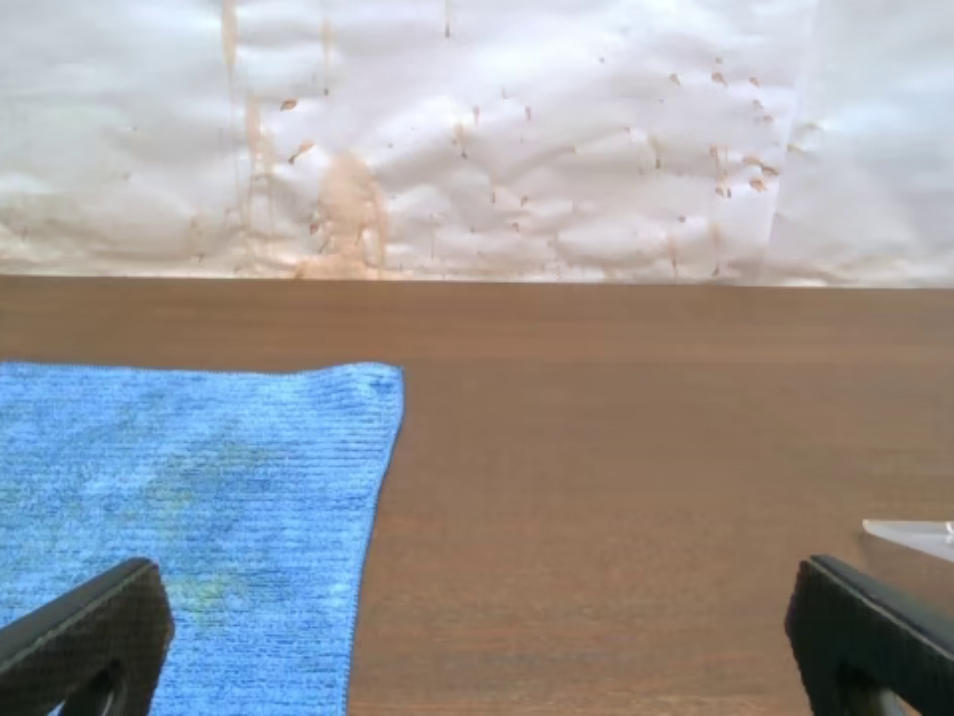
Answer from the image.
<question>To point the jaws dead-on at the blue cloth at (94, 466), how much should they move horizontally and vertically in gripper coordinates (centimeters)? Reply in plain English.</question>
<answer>The sideways and vertical offset from the gripper's axis to the blue cloth at (94, 466) is 23.4 cm left and 15.2 cm down.</answer>
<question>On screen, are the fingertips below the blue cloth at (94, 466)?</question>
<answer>Yes.</answer>
